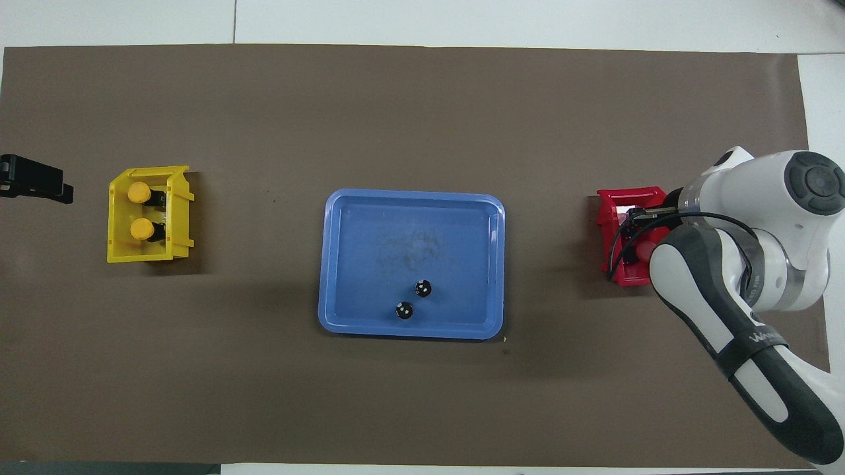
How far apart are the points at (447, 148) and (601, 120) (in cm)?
30.6
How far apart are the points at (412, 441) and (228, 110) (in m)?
0.718
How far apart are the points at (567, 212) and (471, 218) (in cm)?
18.5
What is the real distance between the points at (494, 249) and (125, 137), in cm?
74.7
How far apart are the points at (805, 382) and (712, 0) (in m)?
0.853
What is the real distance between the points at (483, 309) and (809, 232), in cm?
49.3
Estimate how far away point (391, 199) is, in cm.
84.5
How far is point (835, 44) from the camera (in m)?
0.901
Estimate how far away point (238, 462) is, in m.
0.809
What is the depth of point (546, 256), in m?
0.852
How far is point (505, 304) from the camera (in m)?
0.825
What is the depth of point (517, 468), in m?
0.813
